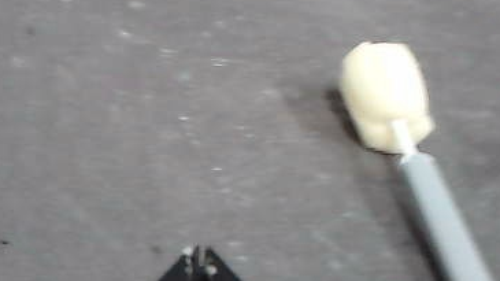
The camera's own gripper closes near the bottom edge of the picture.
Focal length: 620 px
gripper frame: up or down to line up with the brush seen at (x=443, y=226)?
down
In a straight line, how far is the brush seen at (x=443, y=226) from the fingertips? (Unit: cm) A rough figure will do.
24 cm
